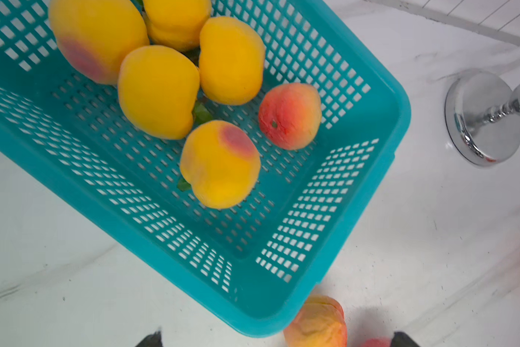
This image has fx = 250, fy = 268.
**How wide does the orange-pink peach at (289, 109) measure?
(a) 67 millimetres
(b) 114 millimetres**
(a) 67 millimetres

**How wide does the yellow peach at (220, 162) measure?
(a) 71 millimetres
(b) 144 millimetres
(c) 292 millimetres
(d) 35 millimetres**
(a) 71 millimetres

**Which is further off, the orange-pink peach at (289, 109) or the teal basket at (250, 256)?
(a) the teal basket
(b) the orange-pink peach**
(a) the teal basket

